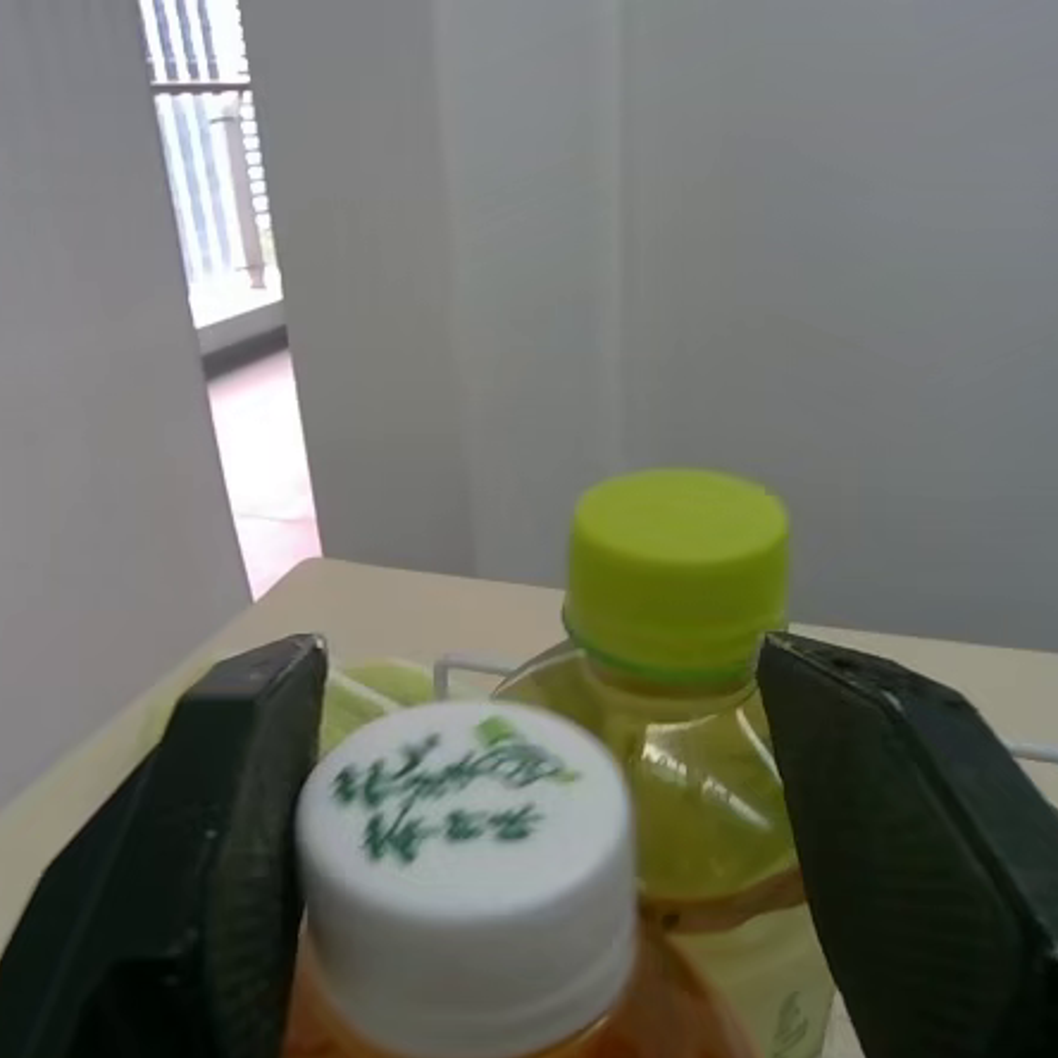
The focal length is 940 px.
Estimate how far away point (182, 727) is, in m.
0.074
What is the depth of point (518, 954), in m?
0.069
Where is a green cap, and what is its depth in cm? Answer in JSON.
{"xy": [680, 549], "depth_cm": 10.0}
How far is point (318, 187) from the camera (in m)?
0.790
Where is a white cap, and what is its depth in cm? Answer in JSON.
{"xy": [463, 828], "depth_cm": 7.5}
